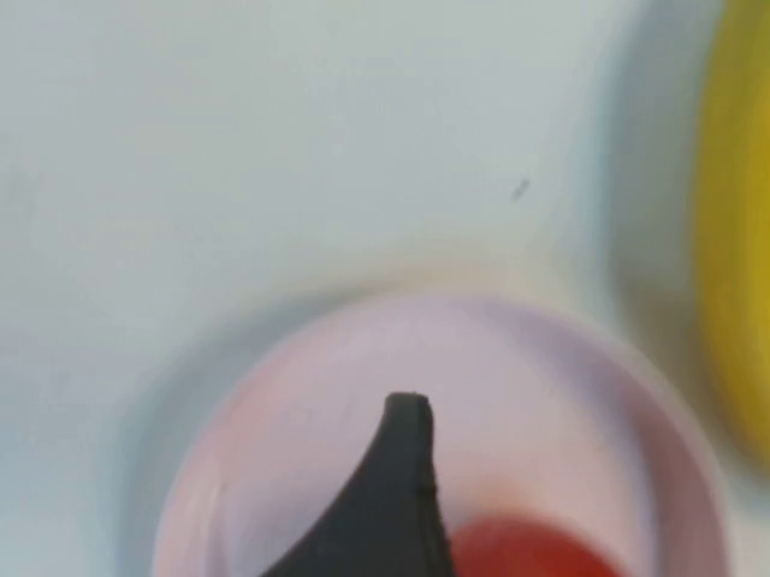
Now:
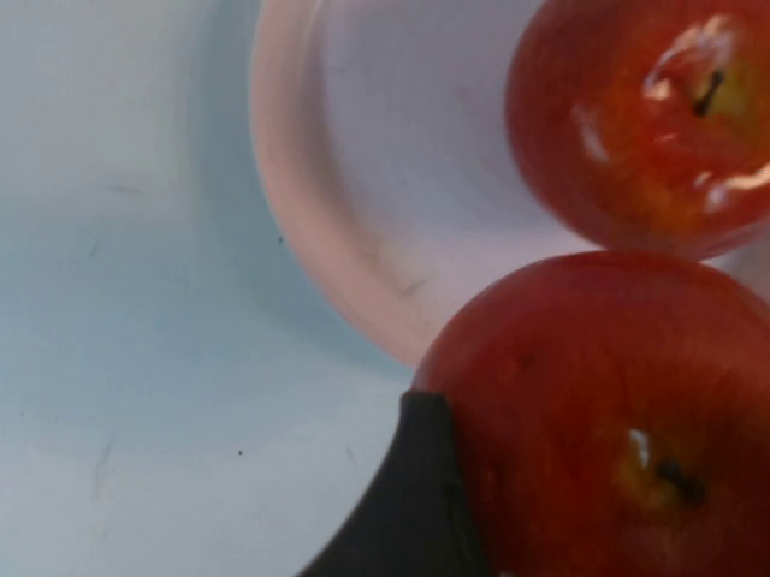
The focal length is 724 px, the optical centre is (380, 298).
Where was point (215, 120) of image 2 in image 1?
out of view
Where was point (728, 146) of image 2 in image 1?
out of view
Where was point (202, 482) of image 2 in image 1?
out of view
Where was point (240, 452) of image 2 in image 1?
out of view
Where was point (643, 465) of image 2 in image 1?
out of view
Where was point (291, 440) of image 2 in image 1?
out of view
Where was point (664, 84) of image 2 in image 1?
out of view
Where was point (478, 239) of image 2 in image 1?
out of view
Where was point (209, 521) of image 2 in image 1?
out of view
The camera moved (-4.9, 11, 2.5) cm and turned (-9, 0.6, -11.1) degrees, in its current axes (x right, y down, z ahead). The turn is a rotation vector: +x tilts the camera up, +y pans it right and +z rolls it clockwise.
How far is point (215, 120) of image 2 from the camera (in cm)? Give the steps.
Match in image 1: out of view, so can't triangulate
Depth by eye ≈ 25.1 cm
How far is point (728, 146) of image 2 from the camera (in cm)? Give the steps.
Match in image 1: out of view, so can't triangulate
Depth by eye ≈ 15.9 cm
